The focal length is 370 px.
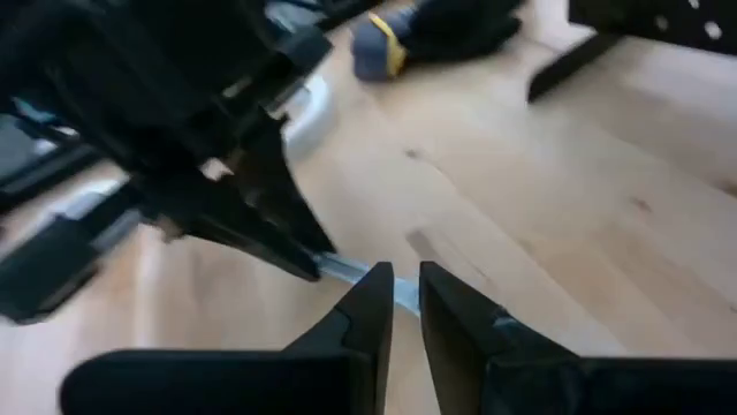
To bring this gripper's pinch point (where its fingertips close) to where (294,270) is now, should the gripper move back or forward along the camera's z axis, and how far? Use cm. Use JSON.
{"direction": "forward", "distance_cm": 8.0}

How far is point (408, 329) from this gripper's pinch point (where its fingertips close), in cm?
8.0

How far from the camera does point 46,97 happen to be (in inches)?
5.45

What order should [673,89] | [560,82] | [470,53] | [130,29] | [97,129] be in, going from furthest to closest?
[470,53], [560,82], [673,89], [97,129], [130,29]

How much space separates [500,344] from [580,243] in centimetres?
14.2

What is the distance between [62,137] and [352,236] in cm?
48.7

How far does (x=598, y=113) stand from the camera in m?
0.225

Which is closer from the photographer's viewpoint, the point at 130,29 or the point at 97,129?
the point at 130,29

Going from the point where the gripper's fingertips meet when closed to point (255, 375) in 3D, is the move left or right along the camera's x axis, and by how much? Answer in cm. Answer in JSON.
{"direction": "left", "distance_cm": 2.1}

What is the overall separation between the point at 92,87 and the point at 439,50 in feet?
0.813

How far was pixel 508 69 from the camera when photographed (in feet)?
0.927

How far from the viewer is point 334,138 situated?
302 millimetres

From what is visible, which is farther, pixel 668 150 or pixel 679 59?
pixel 679 59

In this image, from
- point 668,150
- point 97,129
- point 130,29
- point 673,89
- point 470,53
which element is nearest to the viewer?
point 130,29

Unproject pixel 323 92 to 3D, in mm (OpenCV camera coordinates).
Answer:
(-40, -101, 320)

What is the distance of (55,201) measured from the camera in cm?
40.4

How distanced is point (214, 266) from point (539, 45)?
0.294 meters

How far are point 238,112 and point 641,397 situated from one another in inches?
6.94

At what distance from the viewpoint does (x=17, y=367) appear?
0.840ft

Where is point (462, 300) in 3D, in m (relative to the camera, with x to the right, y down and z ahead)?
(0.019, 0.019, 0.078)

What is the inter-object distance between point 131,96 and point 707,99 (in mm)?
286

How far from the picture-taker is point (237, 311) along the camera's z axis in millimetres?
221

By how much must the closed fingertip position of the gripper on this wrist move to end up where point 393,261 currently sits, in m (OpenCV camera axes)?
(0.003, 0.010, 0.098)

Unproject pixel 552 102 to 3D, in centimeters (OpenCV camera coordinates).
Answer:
(12.1, -7.1, 24.4)

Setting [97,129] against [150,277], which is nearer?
[97,129]

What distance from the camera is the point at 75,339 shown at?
0.833ft

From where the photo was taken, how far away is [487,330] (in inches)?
2.56
